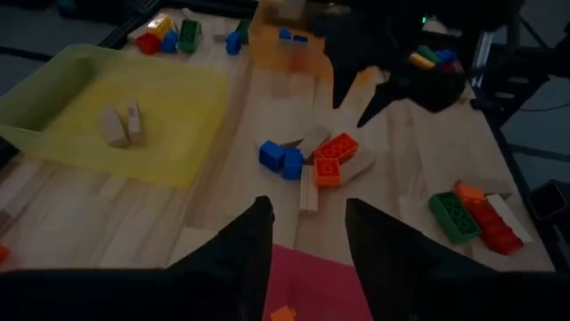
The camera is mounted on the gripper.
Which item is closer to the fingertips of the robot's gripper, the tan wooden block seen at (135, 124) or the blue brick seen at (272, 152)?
the blue brick

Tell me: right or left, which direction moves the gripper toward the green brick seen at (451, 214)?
right

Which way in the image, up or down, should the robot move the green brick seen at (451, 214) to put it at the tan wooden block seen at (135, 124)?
up

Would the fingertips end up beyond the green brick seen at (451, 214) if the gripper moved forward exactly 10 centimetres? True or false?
false

